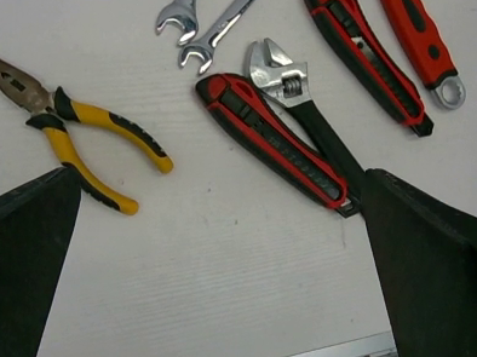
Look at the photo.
Q: Is it true that the red handle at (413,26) is anywhere but the right half of the image?
A: no
Q: When the red handle is dragged toward the photo's centre, which side of it leads, left or right?
A: left
